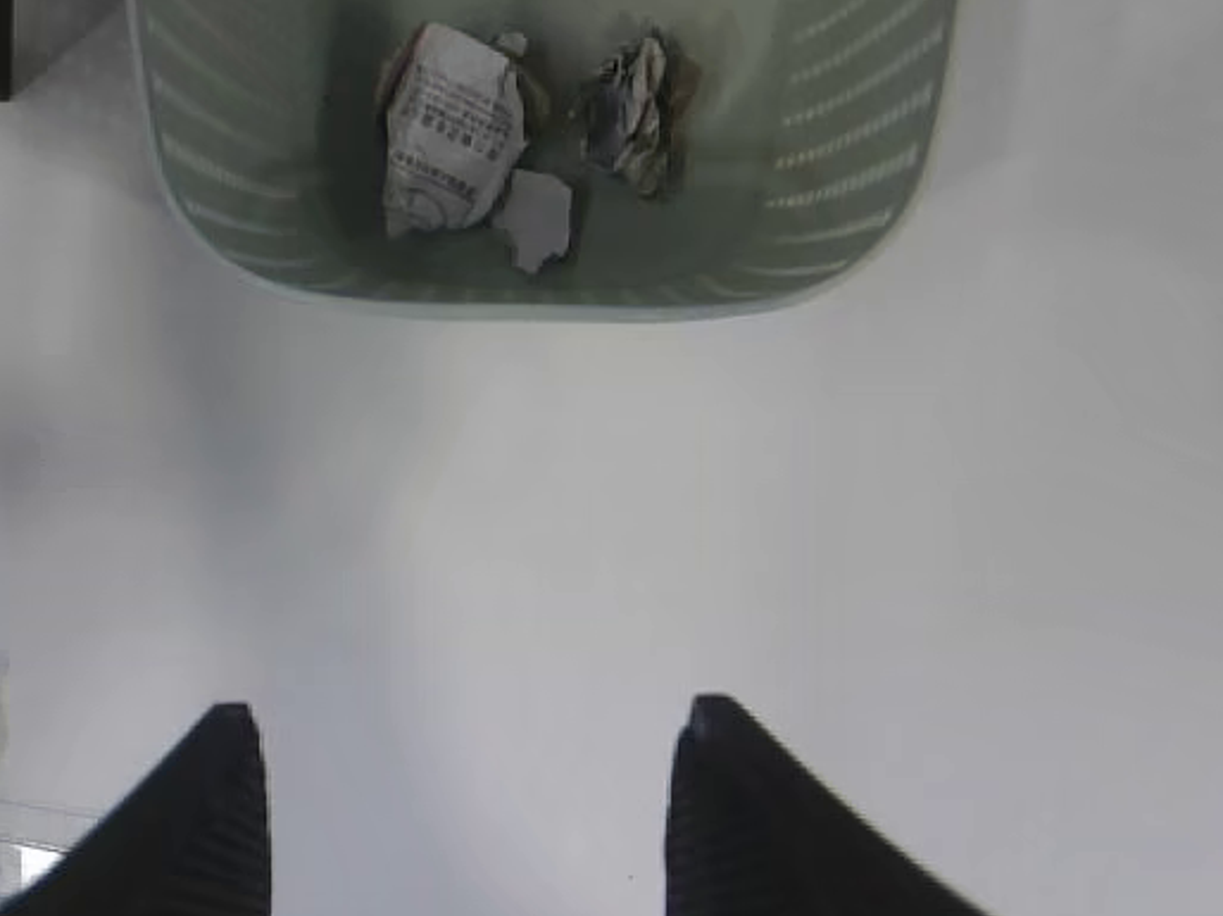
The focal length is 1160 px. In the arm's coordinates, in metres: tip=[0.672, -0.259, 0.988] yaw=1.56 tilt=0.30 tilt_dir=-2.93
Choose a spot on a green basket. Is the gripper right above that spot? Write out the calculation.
Green basket: at (824, 55)
Where the gripper would land: (494, 484)
Gap right in the image ≈ 0.080 m
Gap up in the image ≈ 0.106 m
Image right, in the arm's axes = (cos(yaw), sin(yaw)) = (cos(1.56), sin(1.56)) = (0.011, 1.000)
Image up, in the arm's axes = (-sin(yaw), cos(yaw)) = (-1.000, 0.011)
Move = gap right × image right + gap up × image up = 0.080 × (0.011, 1.000) + 0.106 × (-1.000, 0.011) = (-0.105, 0.081) m
Target = tip + move = (0.672, -0.259) + (-0.105, 0.081) = (0.567, -0.178) m
Length of the move = √((-0.105)² + 0.081²) = 0.133 m
Lined up (within 0.02 m)? 0.133 ≥ 0.02, so no
